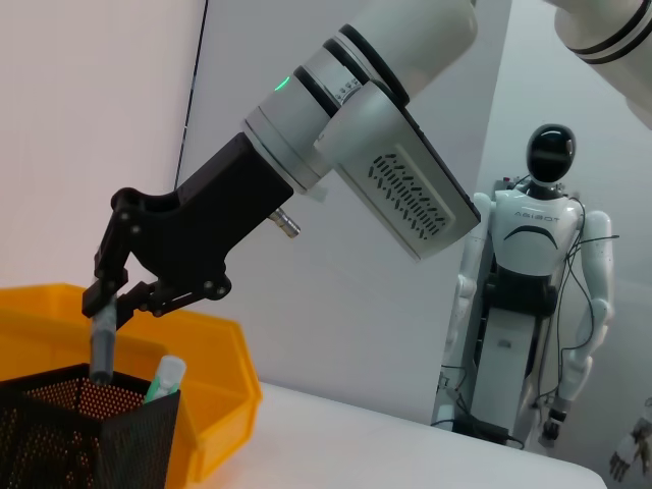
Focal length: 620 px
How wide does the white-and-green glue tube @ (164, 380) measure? roughly 1.5 cm
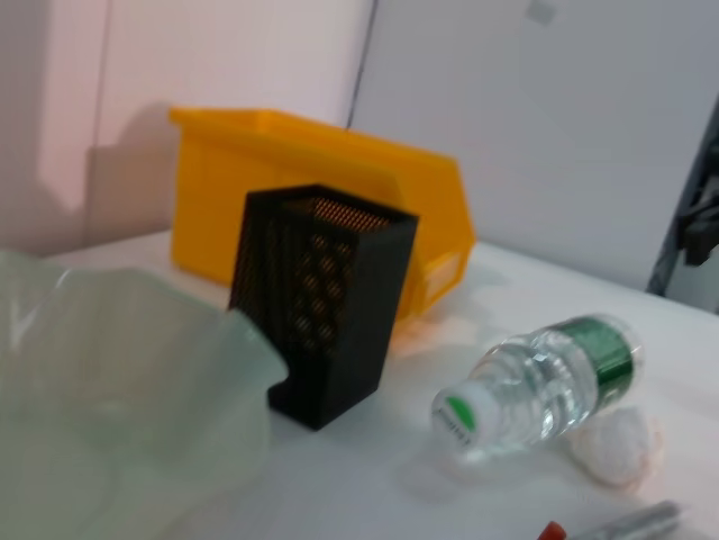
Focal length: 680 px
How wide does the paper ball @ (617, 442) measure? roughly 4.3 cm
